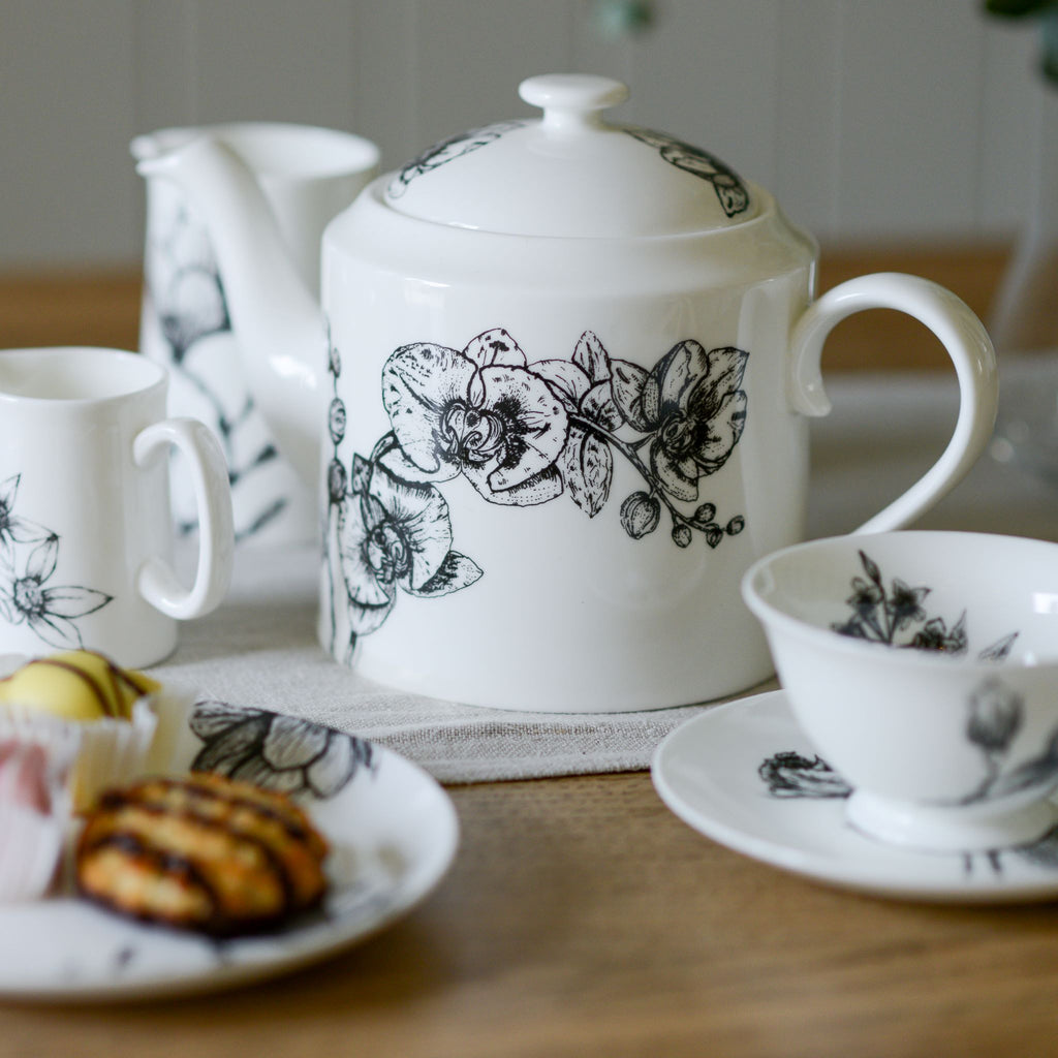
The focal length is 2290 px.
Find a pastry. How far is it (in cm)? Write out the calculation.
Position in the image: (200, 853)
Edges: (78, 845), (320, 865)
Apparent size = √((320 - 78)² + (865 - 845)²) = 243 px
Physical size ≈ 5.2 cm
Distance from the camera = focal length · physical size / apparent size = 2290 · 5.2 / 243 = 49.0 cm
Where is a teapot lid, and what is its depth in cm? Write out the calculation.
Position in the image: (569, 173)
Edges: (395, 173), (750, 188)
Apparent size = √((750 - 395)² + (188 - 173)²) = 355 px
Physical size ≈ 9.7 cm
Distance from the camera = focal length · physical size / apparent size = 2290 · 9.7 / 355 = 62.6 cm
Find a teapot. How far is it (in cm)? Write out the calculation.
Position in the image: (552, 404)
Edges: (145, 169), (913, 519)
Apparent size = √((913 - 145)² + (519 - 169)²) = 844 px
Physical size ≈ 22.9 cm
Distance from the camera = focal length · physical size / apparent size = 2290 · 22.9 / 844 = 62.1 cm
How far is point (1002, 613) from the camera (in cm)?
57.0
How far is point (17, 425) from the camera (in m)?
0.622
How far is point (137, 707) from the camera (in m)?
0.540
